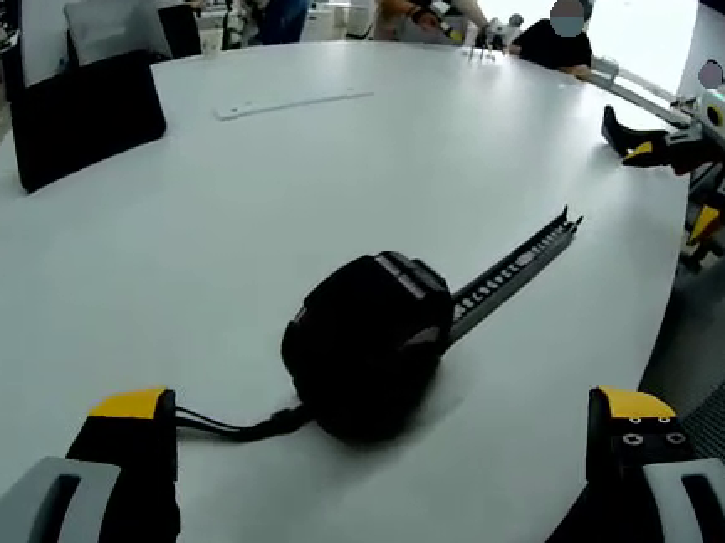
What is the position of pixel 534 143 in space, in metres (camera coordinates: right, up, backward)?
(0.298, 0.220, -0.537)

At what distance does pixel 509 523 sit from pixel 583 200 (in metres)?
0.414

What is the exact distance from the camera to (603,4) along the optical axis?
10.265 ft

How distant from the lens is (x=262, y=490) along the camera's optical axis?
155 mm

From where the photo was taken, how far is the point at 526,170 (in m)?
0.449

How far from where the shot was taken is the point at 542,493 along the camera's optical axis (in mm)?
158

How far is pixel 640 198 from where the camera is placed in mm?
443

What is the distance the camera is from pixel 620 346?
0.234 metres

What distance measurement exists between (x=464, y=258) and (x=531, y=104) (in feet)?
2.250

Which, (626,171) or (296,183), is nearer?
(296,183)

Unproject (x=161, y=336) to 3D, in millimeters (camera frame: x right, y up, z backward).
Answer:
(-137, -47, -213)

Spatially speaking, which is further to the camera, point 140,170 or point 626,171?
point 626,171

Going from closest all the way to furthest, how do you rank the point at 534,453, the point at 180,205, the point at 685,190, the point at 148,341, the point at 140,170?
the point at 534,453 → the point at 148,341 → the point at 180,205 → the point at 140,170 → the point at 685,190

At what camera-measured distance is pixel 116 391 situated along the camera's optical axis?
0.581ft

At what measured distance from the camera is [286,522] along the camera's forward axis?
14.4 cm

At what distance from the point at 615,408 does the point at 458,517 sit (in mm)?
114

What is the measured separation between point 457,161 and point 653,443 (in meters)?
0.424

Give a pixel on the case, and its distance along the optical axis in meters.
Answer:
(368,341), 0.138 meters
